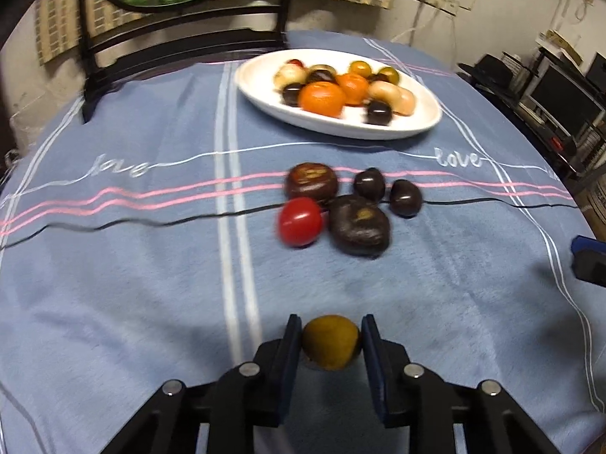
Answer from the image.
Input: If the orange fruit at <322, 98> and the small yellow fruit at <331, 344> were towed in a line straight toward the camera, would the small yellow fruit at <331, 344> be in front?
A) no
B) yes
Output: B) yes
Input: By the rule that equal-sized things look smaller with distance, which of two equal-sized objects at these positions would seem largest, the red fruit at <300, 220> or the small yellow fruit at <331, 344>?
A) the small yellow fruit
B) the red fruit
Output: A) the small yellow fruit
